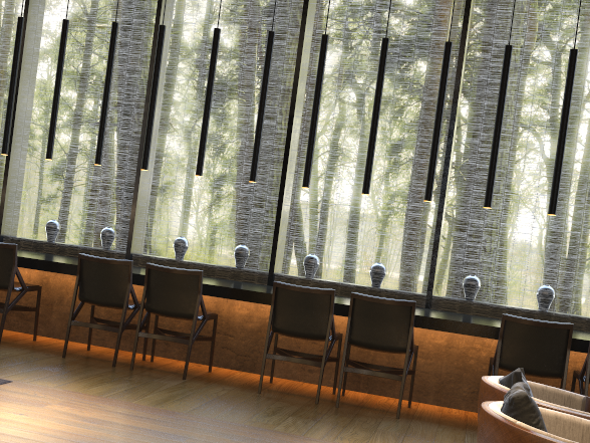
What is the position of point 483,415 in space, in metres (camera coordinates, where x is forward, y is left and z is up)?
(3.45, -0.71, -0.74)

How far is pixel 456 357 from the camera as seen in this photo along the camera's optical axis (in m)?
7.03

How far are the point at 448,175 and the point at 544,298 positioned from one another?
4.57ft

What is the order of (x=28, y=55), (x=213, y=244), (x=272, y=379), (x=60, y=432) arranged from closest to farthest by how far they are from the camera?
(x=60, y=432)
(x=272, y=379)
(x=28, y=55)
(x=213, y=244)

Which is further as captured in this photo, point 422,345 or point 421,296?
point 421,296

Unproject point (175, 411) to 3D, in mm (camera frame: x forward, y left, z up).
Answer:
(5415, 739, -1173)

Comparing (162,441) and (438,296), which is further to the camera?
(438,296)

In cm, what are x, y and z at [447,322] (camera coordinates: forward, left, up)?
(672, -112, -76)

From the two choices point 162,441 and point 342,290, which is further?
point 342,290

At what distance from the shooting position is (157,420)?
5094 mm

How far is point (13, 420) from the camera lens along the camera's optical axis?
4.59 m

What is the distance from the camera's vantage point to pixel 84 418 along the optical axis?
488 cm

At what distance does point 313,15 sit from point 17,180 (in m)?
3.52

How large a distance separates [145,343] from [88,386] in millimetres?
1406

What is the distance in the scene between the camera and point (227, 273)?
8732mm

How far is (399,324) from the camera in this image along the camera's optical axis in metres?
6.38

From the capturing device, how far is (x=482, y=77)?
27.3ft

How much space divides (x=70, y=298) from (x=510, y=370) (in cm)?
376

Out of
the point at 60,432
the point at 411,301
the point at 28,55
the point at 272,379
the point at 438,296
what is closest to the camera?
the point at 60,432

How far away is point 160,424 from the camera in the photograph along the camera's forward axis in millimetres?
5001

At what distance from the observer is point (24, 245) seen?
919cm

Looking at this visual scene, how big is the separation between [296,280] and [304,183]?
1.53m

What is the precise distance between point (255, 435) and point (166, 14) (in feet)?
17.2
